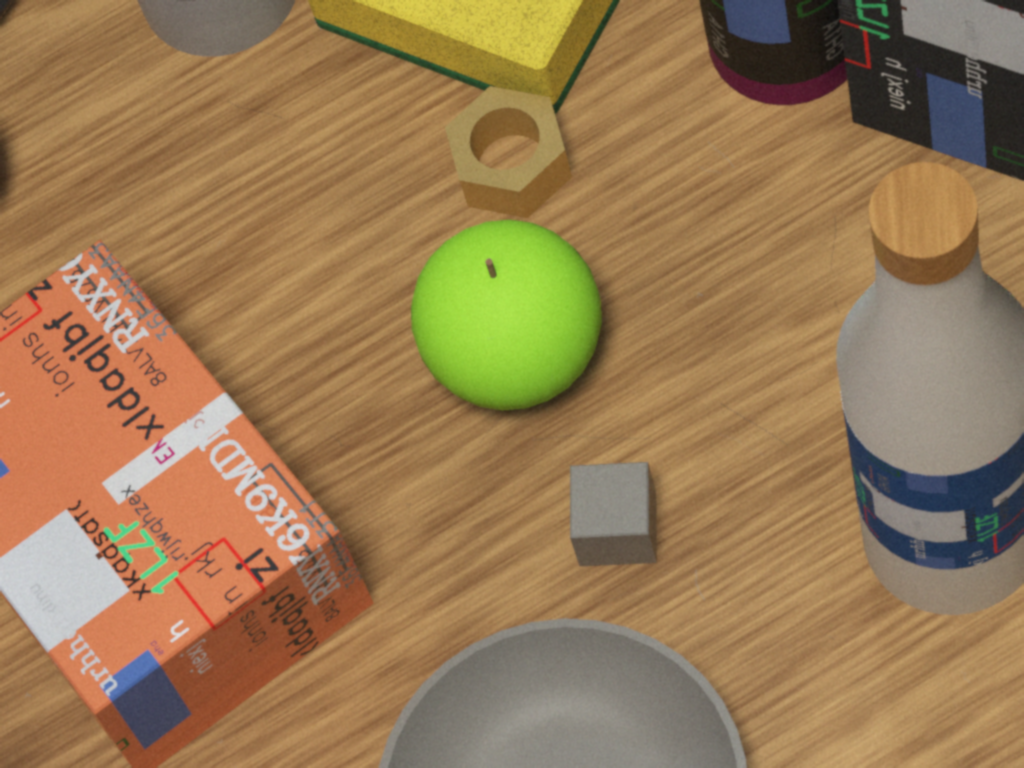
A straight line from the nut near (499, 123) to the bottle near (935, 401) would be 0.3 m long.
Between the nut near (499, 123) and the surface at (939, 434), the nearer to the camera turns out to be the surface at (939, 434).
The straight-line distance between the block near (613, 514) and the surface at (66, 671) is 0.2 m.
The estimated depth of the bottle near (935, 401) from the camera is 1.1 m.
From the viewpoint of this photo, the surface at (66, 671) is 1.2 m away.
